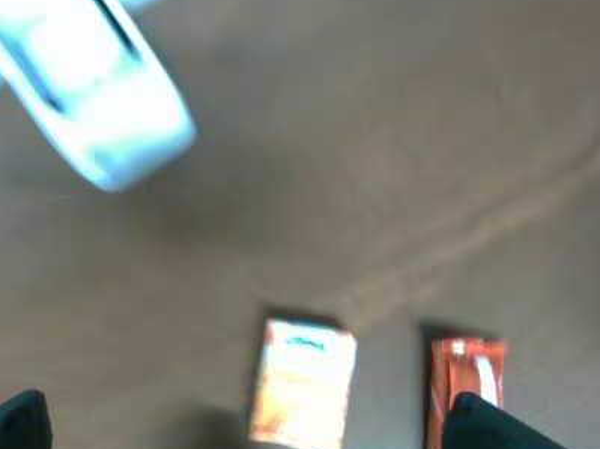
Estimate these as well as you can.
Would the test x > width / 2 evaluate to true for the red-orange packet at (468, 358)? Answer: yes
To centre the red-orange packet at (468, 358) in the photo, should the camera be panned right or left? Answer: right
